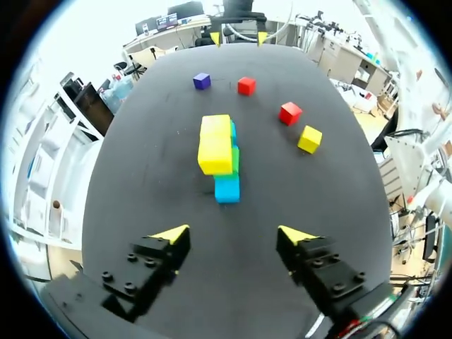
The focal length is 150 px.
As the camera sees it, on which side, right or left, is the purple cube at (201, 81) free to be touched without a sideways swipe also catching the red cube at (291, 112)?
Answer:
left
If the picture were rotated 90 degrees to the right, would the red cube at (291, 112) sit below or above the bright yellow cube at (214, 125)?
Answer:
below
